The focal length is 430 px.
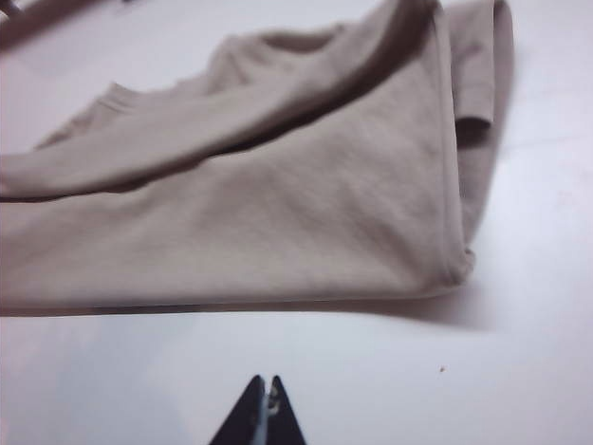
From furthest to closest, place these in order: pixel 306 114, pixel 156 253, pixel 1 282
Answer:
pixel 1 282 > pixel 156 253 > pixel 306 114

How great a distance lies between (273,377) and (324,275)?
70 millimetres

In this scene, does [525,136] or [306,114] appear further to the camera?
[306,114]

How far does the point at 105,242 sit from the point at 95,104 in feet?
0.593

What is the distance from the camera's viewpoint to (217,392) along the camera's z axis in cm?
28.1

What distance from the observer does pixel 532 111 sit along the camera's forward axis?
252mm

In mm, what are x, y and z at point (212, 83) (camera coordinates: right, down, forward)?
(-78, -127, 398)

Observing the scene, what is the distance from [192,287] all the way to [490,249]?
20.2 centimetres

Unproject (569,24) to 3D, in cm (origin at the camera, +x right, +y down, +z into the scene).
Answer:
(16.8, -12.2, 26.1)

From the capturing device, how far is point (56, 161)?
0.429m

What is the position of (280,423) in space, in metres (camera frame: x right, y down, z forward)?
(-0.003, 0.038, 0.082)

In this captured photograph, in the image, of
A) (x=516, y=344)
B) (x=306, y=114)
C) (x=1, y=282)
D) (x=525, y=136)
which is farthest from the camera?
(x=1, y=282)

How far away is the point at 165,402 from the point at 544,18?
354 mm

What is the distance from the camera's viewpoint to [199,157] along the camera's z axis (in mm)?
345

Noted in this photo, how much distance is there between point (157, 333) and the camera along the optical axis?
0.326m

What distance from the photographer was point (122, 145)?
40.5cm

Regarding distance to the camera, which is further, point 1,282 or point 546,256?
point 1,282

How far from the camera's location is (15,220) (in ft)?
1.393

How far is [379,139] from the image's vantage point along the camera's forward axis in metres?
0.252

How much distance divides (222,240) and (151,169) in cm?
10.3

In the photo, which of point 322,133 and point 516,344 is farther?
point 322,133

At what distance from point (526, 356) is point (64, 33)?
28.14 inches

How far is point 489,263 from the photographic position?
0.231m
